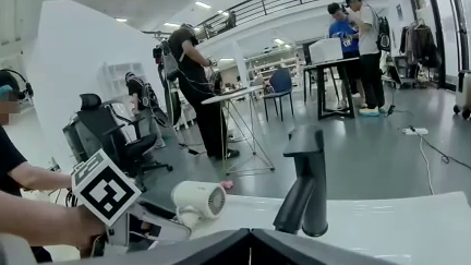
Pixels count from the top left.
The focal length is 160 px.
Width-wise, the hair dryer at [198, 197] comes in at 4 in.
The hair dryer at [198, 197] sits 12 in from the camera.
